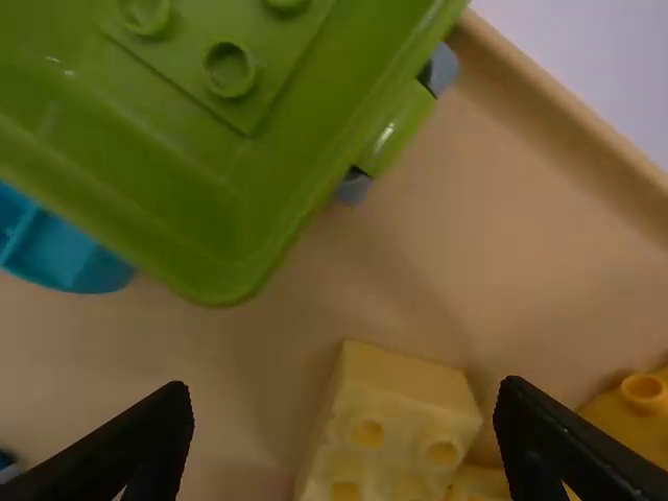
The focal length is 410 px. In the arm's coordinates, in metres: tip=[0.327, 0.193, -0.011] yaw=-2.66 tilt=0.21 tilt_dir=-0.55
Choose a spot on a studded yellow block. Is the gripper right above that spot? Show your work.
Studded yellow block: at (402, 402)
Where the gripper would land: (345, 402)
Offset right in the image ≈ 0.012 m
Offset up in the image ≈ 0.004 m
Image right, in the arm's axes = (cos(yaw), sin(yaw)) = (cos(-2.66), sin(-2.66)) = (-0.886, -0.463)
Image up, in the arm's axes = (-sin(yaw), cos(yaw)) = (0.463, -0.886)
Move = offset right * image right + offset up * image up = 0.012 * (-0.886, -0.463) + 0.004 * (0.463, -0.886) = (-0.009, -0.009) m
Target = tip + move = (0.327, 0.193) + (-0.009, -0.009) = (0.318, 0.184) m
Distance to move = sqrt((-0.009)^2 + (-0.009)^2) = 0.013 m
Lined up (within 0.02 m)? 0.013 < 0.02, so yes
